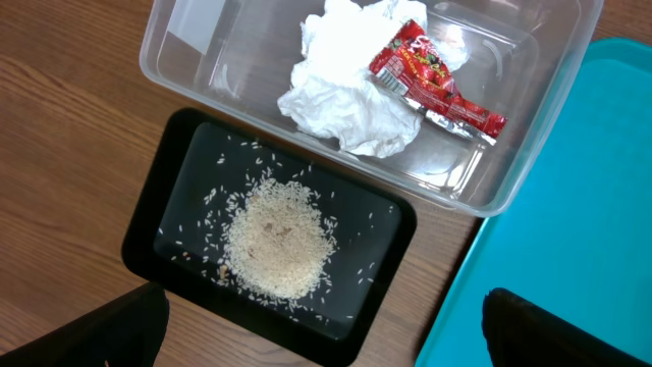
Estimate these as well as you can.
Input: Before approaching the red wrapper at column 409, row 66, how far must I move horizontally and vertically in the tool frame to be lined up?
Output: right 7.7 cm / up 3.5 cm
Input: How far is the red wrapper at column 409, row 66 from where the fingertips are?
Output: around 27.3 cm
